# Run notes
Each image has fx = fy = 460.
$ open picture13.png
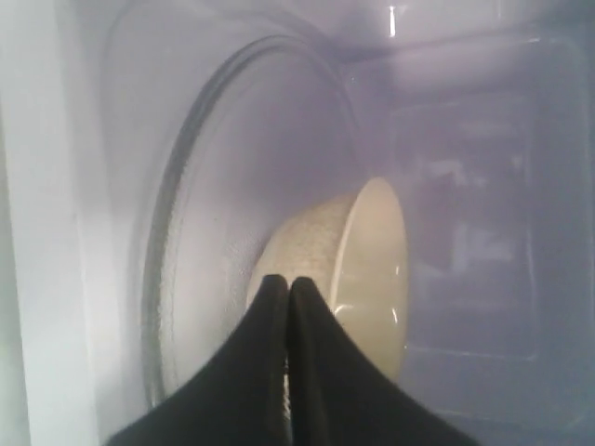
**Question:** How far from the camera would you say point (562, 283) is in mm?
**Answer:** 347 mm.

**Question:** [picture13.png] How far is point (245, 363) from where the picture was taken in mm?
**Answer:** 79 mm.

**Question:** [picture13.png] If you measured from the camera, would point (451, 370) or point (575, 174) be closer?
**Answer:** Point (575, 174).

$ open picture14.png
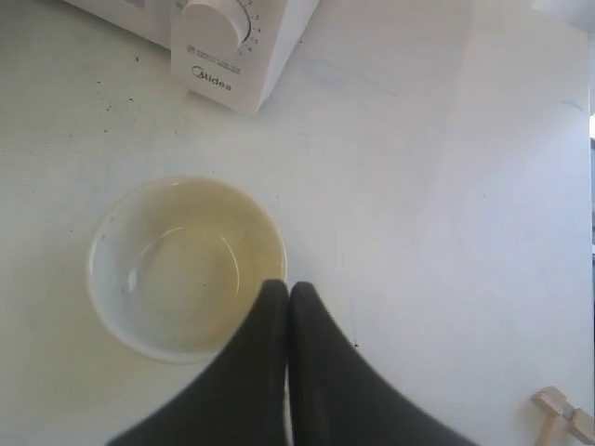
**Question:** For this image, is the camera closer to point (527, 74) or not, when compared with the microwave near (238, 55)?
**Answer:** No.

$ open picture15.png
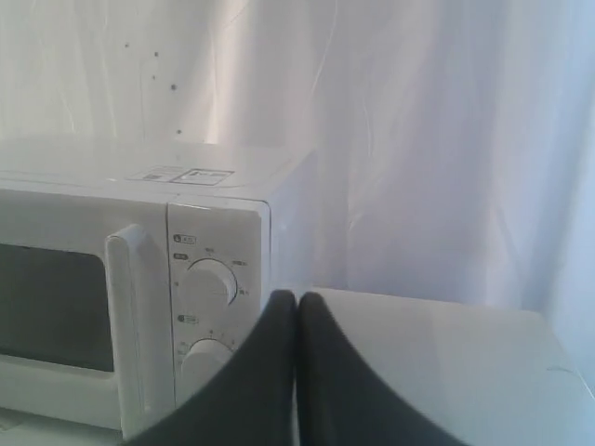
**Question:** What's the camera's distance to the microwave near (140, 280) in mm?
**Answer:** 383 mm.

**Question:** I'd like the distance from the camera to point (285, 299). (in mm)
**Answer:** 110 mm.

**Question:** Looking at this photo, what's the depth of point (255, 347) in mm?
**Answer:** 86 mm.

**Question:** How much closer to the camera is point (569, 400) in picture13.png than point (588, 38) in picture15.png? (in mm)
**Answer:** 238 mm.

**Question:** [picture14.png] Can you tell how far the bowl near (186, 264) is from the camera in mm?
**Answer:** 368 mm.

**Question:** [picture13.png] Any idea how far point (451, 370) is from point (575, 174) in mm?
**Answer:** 187 mm.

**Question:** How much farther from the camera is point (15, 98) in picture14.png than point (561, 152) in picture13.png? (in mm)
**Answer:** 70 mm.

